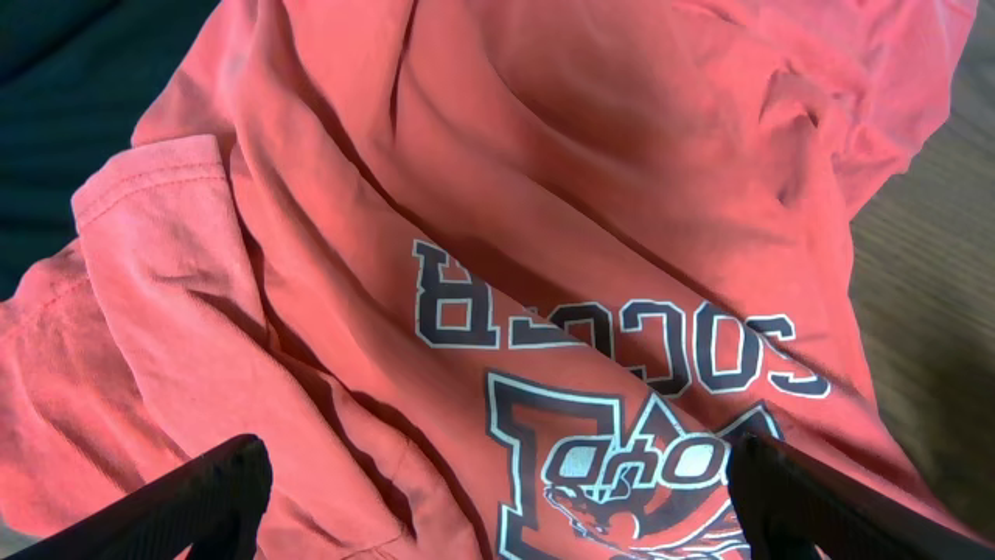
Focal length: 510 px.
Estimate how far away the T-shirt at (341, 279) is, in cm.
23.2
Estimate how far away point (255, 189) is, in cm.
20.2
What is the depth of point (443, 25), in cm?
24.4
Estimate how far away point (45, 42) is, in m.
0.23
